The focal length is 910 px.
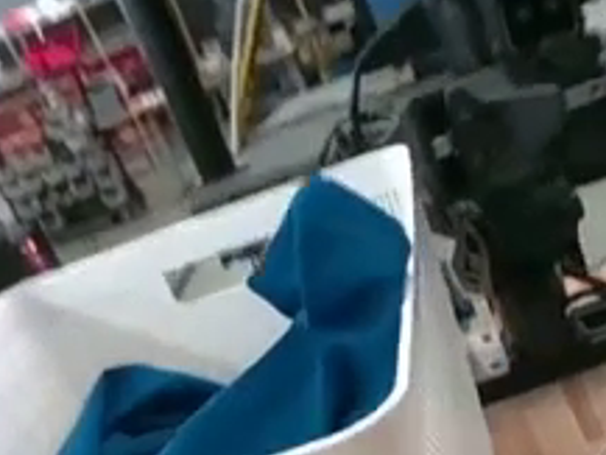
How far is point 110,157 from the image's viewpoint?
5348 millimetres

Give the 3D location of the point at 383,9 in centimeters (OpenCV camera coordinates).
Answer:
(9.7, -24.7, 107.5)

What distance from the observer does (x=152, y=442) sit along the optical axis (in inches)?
19.84

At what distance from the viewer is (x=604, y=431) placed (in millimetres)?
577

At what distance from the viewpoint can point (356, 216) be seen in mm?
365

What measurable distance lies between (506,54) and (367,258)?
219 millimetres

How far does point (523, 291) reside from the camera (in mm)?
652

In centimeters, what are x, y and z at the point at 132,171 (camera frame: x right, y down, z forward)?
(-95.1, -30.0, 539.2)

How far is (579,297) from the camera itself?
0.720 metres

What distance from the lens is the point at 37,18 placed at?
5.090 m

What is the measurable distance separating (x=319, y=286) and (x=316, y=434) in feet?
0.190

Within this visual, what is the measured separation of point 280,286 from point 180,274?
0.254m

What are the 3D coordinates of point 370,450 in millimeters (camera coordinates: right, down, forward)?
(20, 65, 255)

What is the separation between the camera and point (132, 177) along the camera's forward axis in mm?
5396

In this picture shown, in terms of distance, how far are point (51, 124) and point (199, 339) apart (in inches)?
188.43

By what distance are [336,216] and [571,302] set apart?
0.410 metres

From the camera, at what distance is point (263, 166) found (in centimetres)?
116.4
